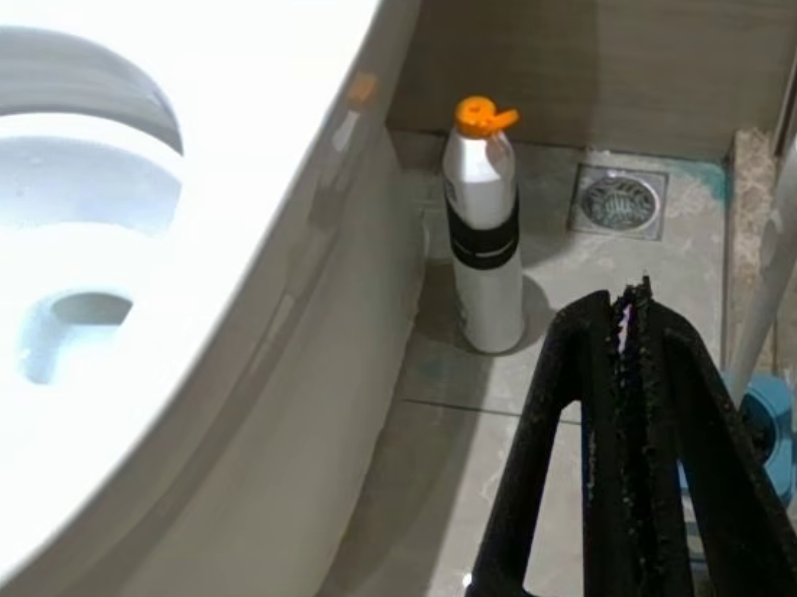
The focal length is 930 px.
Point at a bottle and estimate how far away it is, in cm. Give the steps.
Location: (483, 230)
Edge pixels: (447, 226), (518, 224)
Size in the image = sqrt((518 - 447)^2 + (226 - 224)^2) = 71 px
Real size ≈ 5.7 cm
Depth = focal length * real size / size in the image = 930 * 5.7 / 71 = 74.7 cm
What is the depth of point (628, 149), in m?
1.000
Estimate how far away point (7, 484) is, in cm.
36.2
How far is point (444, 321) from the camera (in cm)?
89.8
